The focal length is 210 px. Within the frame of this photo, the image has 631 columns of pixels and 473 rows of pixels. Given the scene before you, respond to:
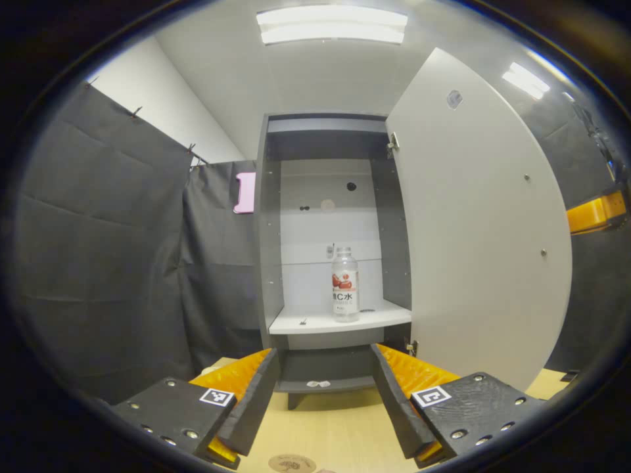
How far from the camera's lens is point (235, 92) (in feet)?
6.09

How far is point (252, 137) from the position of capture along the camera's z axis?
9.639 feet

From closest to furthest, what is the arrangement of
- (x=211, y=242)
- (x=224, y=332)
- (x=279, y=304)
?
1. (x=279, y=304)
2. (x=224, y=332)
3. (x=211, y=242)

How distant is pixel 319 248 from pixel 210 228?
79.1 cm

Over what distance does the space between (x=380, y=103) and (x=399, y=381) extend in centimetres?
301.7

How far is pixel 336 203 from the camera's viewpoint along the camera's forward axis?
0.80 meters

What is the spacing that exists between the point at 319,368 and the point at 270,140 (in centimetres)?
80.8

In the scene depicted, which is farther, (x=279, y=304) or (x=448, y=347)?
(x=279, y=304)

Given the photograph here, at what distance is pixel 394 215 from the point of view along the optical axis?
23.43 inches

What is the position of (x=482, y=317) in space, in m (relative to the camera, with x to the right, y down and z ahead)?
(0.236, 0.131, 0.207)

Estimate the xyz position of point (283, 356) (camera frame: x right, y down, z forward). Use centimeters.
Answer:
(-10.4, 43.4, 56.5)

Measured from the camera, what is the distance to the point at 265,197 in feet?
1.74

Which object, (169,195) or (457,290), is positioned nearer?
(457,290)

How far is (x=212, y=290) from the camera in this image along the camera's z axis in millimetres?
1030

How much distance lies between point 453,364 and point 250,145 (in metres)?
3.79

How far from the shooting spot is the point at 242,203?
1.31 m

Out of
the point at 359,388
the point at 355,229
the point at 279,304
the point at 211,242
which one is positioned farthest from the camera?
the point at 211,242

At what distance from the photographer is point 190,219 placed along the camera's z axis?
45.80 inches

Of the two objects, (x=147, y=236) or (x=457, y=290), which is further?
(x=147, y=236)

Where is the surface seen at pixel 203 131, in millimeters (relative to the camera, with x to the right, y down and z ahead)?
(-1400, -1482, 2040)

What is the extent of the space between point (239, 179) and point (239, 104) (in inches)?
67.97

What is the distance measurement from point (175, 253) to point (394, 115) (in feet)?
4.29

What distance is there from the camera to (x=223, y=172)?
1.38 metres
